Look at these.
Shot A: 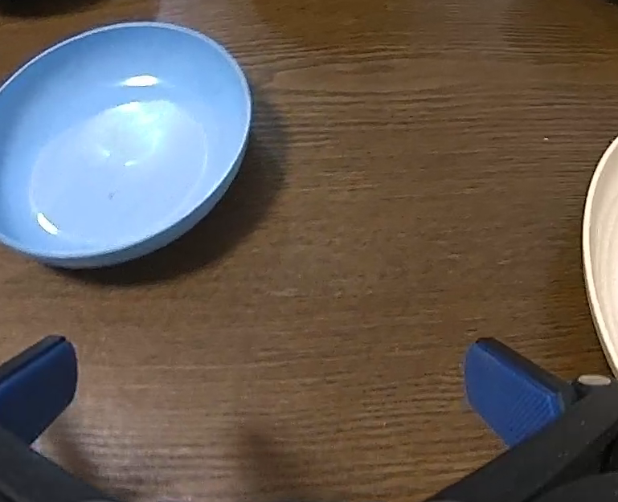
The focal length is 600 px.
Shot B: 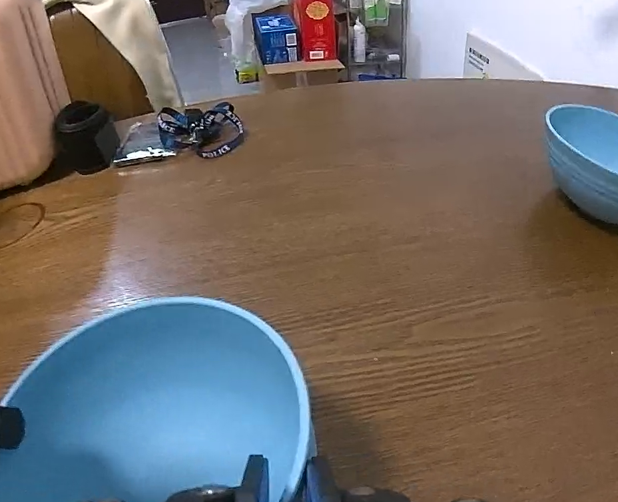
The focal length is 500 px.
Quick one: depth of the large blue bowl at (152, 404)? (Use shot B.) approx. 19.9 centimeters
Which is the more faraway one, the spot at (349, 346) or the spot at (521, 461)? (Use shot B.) the spot at (349, 346)
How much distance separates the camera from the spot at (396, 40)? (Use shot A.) approx. 32.4 centimeters
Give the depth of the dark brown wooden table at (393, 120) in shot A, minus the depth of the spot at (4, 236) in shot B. -13.9 centimeters
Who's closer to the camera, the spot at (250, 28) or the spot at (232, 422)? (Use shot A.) the spot at (232, 422)
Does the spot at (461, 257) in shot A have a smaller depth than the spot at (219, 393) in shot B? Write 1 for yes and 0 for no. 0
